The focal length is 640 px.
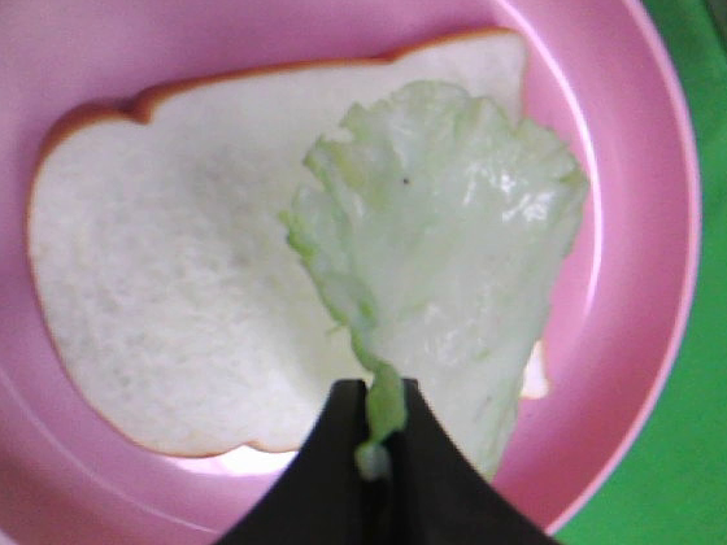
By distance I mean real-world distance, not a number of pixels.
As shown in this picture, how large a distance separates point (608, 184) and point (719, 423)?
119 mm

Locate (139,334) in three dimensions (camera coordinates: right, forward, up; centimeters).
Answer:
(-5.4, 15.8, -1.5)

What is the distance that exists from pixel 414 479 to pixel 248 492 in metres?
0.123

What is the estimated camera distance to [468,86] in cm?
16.6

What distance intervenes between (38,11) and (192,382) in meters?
0.092

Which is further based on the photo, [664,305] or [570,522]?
[570,522]

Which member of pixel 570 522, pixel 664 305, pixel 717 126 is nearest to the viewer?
pixel 664 305

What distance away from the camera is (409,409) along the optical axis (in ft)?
0.337

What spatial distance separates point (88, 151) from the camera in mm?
145

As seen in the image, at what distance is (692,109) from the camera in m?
0.212

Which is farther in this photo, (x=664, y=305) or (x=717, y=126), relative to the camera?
(x=717, y=126)

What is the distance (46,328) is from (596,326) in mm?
159

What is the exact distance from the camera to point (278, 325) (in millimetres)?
165

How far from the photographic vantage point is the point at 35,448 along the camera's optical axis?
0.167m

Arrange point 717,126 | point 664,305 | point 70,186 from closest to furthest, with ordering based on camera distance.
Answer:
point 70,186, point 664,305, point 717,126

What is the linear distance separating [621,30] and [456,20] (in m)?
0.043

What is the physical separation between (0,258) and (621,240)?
6.80 inches

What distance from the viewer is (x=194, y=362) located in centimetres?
16.2

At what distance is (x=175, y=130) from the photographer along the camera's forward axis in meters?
0.145

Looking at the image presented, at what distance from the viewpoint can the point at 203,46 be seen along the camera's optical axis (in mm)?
161

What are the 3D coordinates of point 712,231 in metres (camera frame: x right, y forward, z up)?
(0.123, 0.226, 0.014)

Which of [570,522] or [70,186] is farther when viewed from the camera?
[570,522]

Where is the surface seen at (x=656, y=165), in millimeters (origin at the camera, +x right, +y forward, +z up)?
(84, 184, 31)
